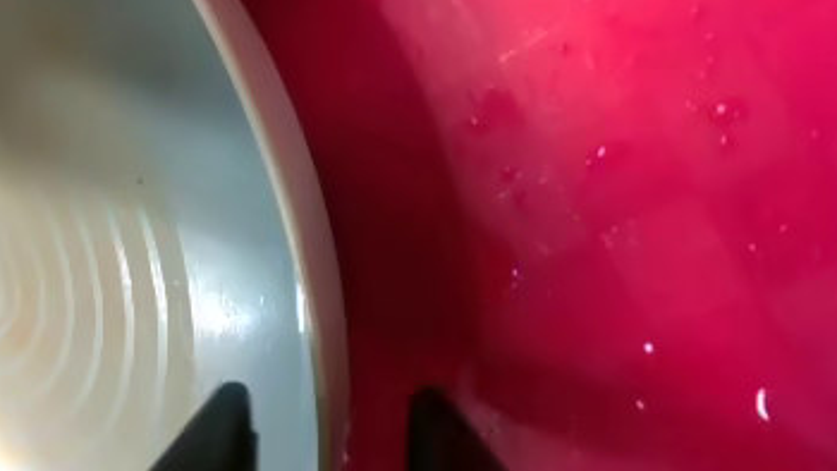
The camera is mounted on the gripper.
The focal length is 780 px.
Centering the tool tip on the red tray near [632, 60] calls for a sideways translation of 3.4 centimetres to the right.
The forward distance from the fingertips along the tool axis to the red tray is 1.1 centimetres.
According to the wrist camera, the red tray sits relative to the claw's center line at 4.2 centimetres up.
